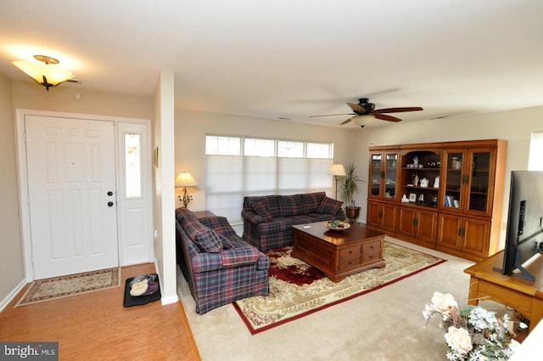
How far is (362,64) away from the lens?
2.36 metres

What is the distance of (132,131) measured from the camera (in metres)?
3.61

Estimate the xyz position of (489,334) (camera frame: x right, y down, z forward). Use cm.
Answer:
(109, 77, 124)

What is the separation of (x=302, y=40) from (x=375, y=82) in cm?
137

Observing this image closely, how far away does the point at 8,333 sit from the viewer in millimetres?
2227

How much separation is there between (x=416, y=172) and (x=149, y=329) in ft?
17.8

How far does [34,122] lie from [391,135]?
6.41 m

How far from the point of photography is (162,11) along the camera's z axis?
62.3 inches

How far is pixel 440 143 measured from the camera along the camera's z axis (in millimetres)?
4508

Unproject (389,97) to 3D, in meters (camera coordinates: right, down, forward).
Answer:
(1.67, -1.17, 3.48)

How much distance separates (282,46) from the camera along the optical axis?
2.04m

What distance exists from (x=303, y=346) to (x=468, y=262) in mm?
3538

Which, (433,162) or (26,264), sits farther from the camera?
(433,162)

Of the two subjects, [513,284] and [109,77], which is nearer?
[513,284]

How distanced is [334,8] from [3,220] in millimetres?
3806

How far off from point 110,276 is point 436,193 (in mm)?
5766

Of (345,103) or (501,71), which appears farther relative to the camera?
(345,103)

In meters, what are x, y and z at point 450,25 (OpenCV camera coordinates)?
(1.21, -1.05, 1.67)

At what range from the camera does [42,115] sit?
3109mm

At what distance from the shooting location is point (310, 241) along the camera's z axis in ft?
12.3

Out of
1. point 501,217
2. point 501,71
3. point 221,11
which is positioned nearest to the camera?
point 221,11

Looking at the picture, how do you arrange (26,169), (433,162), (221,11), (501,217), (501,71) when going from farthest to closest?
1. (433,162)
2. (501,217)
3. (26,169)
4. (501,71)
5. (221,11)

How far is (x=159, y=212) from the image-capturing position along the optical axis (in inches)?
111
